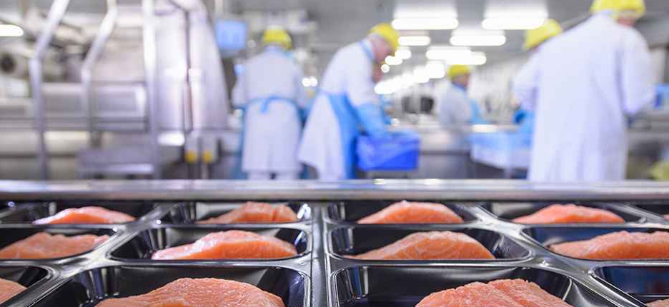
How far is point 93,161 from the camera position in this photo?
3320 millimetres

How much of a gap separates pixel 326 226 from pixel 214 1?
483 centimetres

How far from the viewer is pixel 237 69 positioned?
6257 mm

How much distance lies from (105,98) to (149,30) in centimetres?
117

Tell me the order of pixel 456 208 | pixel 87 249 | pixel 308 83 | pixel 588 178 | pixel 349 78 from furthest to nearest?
pixel 308 83
pixel 349 78
pixel 588 178
pixel 456 208
pixel 87 249

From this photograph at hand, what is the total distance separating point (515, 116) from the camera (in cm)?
582

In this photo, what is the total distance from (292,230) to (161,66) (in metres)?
3.97

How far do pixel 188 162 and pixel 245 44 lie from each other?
1684mm

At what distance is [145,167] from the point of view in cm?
346

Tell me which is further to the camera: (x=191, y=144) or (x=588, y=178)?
(x=191, y=144)

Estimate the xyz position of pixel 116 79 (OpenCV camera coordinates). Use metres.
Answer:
(-2.50, -0.84, 4.23)

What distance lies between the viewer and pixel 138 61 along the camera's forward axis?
4.33 meters

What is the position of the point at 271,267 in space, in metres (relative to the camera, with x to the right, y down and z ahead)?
(-0.15, 0.27, 0.90)

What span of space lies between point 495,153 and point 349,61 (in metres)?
1.94

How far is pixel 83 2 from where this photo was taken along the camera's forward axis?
25.7ft

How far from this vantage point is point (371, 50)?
380 centimetres

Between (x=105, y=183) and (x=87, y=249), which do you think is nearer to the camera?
(x=87, y=249)

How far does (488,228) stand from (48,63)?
533cm

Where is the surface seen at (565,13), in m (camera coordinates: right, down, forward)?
(5.13, -3.13, 8.99)

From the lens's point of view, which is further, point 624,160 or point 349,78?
point 349,78

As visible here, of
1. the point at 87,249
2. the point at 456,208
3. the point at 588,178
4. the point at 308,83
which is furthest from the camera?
the point at 308,83

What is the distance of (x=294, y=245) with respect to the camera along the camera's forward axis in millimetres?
1165

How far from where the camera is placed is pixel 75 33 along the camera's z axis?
4.31 meters
